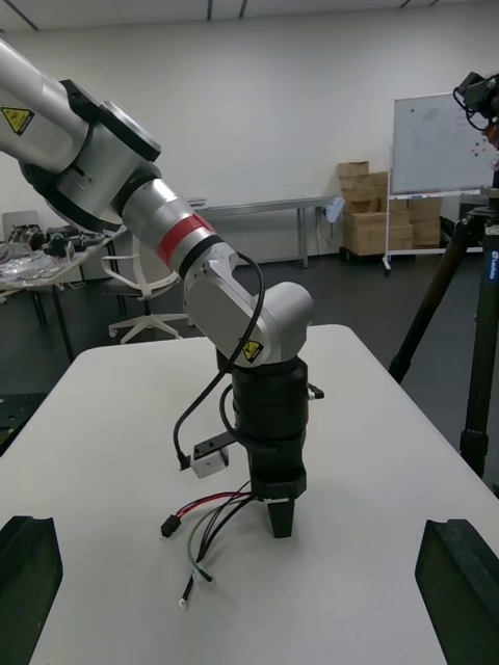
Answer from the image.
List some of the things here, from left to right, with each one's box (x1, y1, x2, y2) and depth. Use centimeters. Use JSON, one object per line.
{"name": "cluttered desk", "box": [0, 224, 126, 362], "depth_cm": 282.4}
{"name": "white office chair", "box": [101, 237, 188, 344], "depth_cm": 298.0}
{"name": "long grey table", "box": [200, 196, 334, 267], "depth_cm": 496.1}
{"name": "cardboard box", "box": [337, 161, 369, 178], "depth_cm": 484.3}
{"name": "cardboard box", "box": [339, 176, 371, 191], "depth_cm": 489.7}
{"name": "cardboard box", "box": [343, 223, 413, 256], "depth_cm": 491.1}
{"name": "cardboard box", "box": [343, 198, 379, 214], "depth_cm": 502.4}
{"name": "cardboard box", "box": [343, 188, 378, 203], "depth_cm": 495.2}
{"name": "cardboard box", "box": [345, 212, 410, 229], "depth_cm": 483.8}
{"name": "cardboard box", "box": [369, 171, 388, 188], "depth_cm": 489.1}
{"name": "cardboard box", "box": [373, 186, 388, 211], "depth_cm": 494.0}
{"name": "cardboard box", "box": [380, 192, 408, 213], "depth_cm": 478.2}
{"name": "whiteboard", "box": [391, 94, 496, 194], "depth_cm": 422.8}
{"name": "cardboard box", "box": [408, 198, 442, 220], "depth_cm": 486.5}
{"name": "cardboard box", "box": [411, 218, 441, 247], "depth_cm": 496.2}

